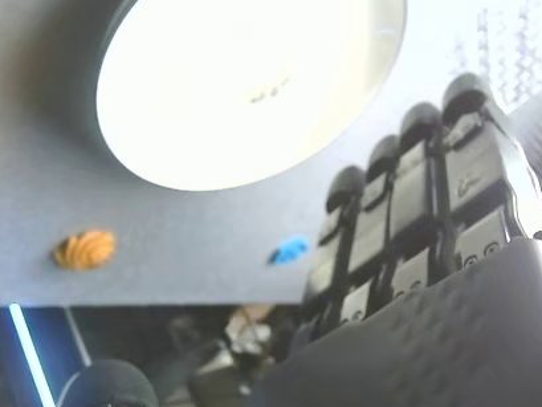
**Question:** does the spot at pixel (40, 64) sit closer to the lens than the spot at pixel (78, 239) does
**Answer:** Yes

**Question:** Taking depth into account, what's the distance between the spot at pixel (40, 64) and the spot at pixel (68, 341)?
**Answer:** 20.0 in

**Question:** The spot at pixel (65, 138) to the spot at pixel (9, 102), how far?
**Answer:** 1.5 in

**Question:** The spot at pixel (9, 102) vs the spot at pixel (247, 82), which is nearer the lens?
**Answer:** The spot at pixel (9, 102)

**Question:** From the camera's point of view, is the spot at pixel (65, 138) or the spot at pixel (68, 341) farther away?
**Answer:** The spot at pixel (68, 341)

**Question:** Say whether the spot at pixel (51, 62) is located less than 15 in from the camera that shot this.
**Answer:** Yes

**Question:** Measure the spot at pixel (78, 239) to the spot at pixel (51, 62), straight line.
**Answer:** 6.0 in

